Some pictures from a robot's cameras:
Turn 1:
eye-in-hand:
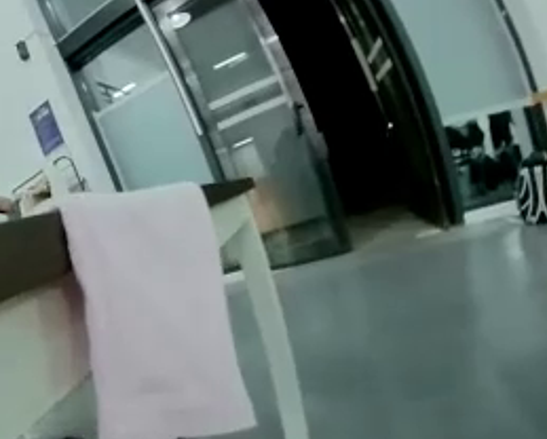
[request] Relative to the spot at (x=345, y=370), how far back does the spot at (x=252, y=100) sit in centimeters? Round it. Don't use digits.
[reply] One hundred thirty-five centimetres
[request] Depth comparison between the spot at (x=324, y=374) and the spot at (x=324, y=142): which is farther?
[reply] The spot at (x=324, y=142)
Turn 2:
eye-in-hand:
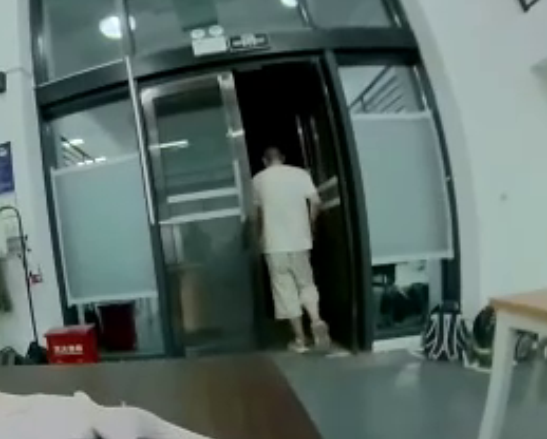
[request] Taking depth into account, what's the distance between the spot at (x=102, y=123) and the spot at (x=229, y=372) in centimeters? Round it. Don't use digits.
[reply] Two hundred seventy centimetres
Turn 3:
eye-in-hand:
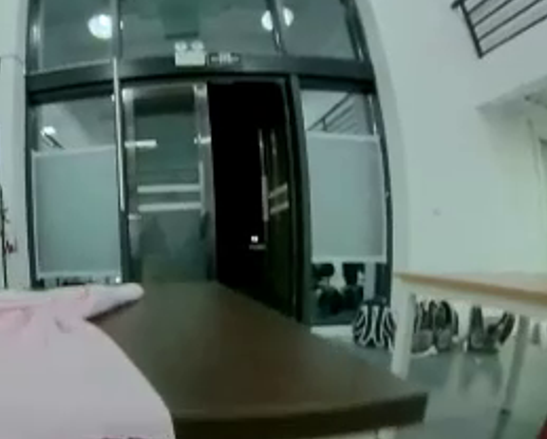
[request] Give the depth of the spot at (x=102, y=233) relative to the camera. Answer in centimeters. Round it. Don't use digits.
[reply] Two hundred sixty centimetres
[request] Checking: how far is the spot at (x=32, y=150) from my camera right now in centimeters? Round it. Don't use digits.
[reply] Two hundred forty-seven centimetres
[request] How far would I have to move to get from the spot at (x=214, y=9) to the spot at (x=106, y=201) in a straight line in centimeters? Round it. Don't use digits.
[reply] Two hundred thirty-four centimetres
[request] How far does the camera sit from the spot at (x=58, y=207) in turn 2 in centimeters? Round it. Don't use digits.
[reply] Two hundred thirty-nine centimetres
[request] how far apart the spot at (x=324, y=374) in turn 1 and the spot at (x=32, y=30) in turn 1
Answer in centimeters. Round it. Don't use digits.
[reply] Three hundred forty-six centimetres
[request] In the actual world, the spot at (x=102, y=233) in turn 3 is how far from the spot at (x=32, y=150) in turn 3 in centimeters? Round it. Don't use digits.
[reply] One hundred ten centimetres
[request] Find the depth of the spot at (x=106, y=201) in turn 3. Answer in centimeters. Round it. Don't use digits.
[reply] Two hundred sixty-four centimetres
